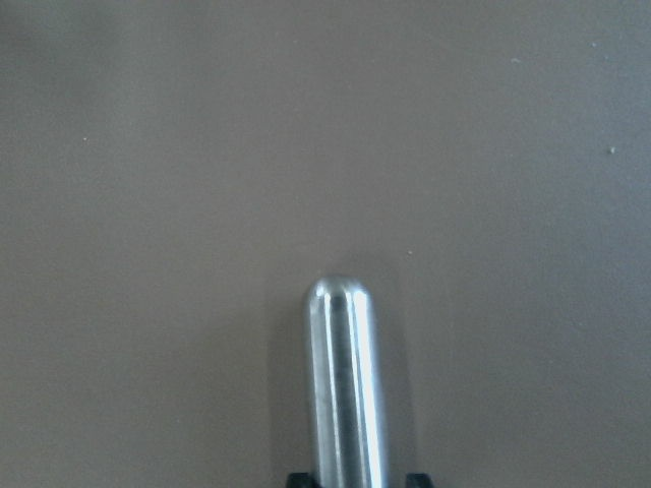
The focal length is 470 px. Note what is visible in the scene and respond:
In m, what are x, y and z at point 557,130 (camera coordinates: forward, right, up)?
(0.179, 0.088, 0.044)

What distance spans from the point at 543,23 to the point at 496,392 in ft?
0.468

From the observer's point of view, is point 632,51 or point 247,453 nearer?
point 247,453

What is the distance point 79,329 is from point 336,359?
0.304 feet

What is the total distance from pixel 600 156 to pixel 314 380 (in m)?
0.134

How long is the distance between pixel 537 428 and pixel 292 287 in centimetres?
9.8

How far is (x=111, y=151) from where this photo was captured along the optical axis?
0.588 ft

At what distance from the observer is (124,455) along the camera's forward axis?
0.163 meters

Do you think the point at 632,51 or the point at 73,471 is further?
the point at 632,51

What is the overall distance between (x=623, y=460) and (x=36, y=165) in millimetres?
236

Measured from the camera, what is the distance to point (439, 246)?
172 millimetres

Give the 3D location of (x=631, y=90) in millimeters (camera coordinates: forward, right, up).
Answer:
(181, 117, 60)

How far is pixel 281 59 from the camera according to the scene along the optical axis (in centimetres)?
18.4

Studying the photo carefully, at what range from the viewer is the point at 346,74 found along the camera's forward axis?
0.600ft

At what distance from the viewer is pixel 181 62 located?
18.4 cm

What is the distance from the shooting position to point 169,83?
18.3 centimetres

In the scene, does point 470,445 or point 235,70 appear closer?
point 470,445

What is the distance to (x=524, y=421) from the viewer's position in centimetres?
16.3

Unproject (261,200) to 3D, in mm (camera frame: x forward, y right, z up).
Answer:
(176, -24, 17)

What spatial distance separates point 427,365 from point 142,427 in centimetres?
10.1

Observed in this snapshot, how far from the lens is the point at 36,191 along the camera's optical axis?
6.97 inches
